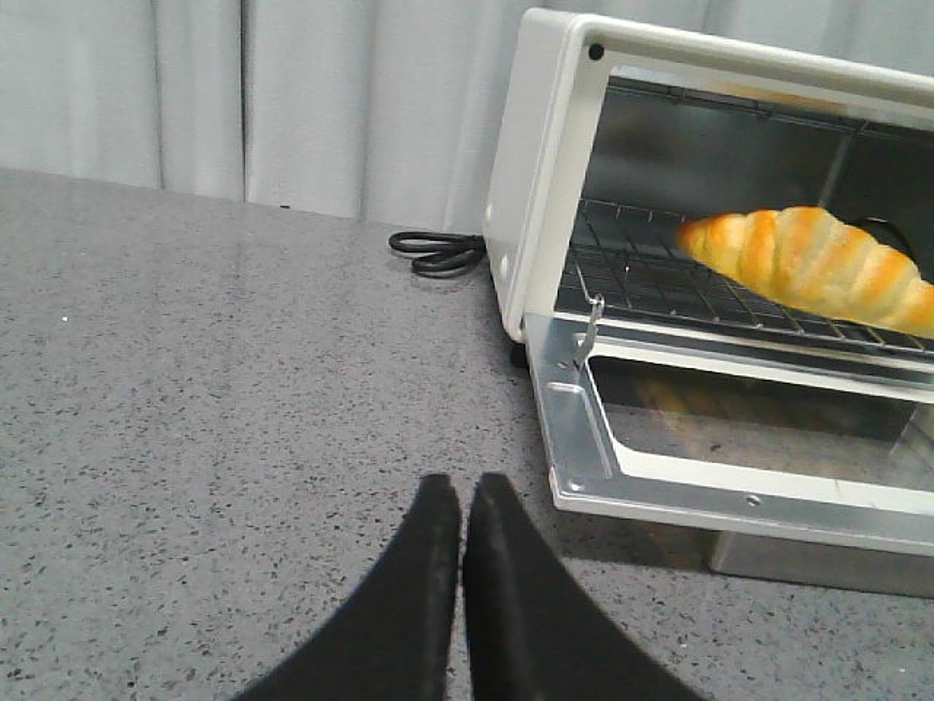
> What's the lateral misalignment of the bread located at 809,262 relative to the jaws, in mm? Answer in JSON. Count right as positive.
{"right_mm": 186}
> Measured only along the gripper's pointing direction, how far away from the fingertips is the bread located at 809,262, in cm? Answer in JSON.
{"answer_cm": 27.2}
